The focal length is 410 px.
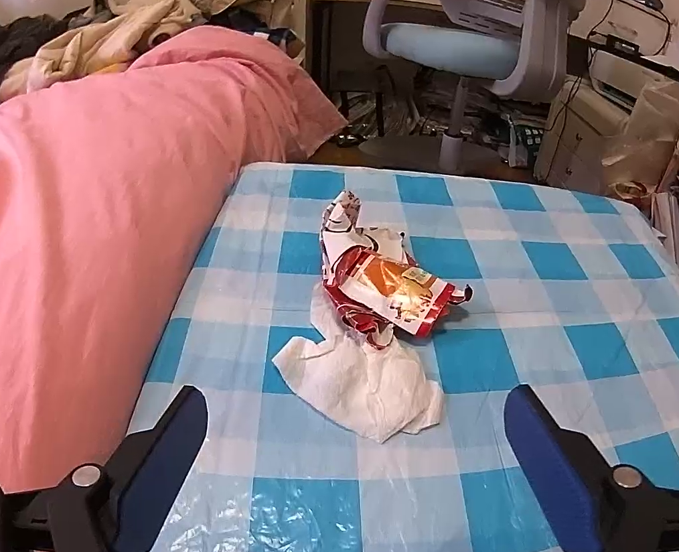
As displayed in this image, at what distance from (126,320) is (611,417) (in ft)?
1.100

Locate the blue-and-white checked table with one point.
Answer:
[558,313]

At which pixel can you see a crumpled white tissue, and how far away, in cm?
[363,387], 24.5 cm

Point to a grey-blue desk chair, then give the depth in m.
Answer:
(491, 12), 0.616 m

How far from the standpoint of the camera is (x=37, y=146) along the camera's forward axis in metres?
0.381

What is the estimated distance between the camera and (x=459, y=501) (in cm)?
19.3

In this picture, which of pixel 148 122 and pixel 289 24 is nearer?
pixel 148 122

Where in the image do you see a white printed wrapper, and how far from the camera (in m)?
(347, 220), 0.322 m

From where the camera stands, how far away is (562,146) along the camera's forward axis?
47.49 inches

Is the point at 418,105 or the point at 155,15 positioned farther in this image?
the point at 418,105

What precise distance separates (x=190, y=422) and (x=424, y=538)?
151 millimetres

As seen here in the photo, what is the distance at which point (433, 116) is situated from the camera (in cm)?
150.4

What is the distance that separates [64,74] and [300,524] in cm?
81.2

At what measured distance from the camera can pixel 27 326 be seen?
0.666 feet

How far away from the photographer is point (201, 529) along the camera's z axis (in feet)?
0.569

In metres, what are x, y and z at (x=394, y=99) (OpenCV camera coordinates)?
(0.212, -0.690, 1.502)

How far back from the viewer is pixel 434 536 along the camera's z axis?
0.178 metres

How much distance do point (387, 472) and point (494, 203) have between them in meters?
0.322

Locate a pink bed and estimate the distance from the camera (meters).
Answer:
(22, 246), 0.252 meters

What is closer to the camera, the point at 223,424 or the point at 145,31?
the point at 223,424

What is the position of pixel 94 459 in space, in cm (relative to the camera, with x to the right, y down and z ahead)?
(-13.6, 10.0, 18.3)

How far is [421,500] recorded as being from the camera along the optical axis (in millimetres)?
195
